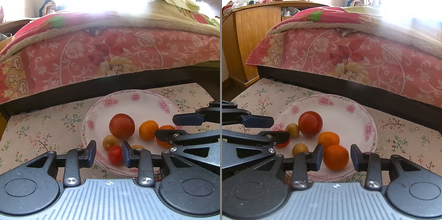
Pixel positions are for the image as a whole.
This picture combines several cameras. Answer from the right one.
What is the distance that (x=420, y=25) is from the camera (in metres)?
0.185

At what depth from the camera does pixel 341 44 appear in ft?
0.824

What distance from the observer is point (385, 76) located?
231 mm

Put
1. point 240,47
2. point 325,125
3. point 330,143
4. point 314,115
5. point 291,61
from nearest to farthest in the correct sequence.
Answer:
point 330,143
point 314,115
point 325,125
point 291,61
point 240,47

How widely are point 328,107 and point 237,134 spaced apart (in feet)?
0.621

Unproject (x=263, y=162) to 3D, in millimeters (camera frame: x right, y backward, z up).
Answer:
(-51, -77, -37)

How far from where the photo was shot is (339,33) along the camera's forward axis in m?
0.247

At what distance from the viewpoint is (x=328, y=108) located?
0.853 ft

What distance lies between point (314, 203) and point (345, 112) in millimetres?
213

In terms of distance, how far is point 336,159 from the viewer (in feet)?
0.424

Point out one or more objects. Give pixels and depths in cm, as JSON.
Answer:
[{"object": "desk", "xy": [411, 135], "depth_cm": 21.4}]

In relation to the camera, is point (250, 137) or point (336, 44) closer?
point (250, 137)

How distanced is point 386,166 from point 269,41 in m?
0.452

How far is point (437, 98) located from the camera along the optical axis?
0.186m

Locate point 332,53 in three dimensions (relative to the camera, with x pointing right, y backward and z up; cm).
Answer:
(-0.1, -26.6, 12.9)

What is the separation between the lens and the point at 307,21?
0.254 m

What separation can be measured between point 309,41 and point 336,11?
0.103 metres

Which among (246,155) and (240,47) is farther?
(240,47)
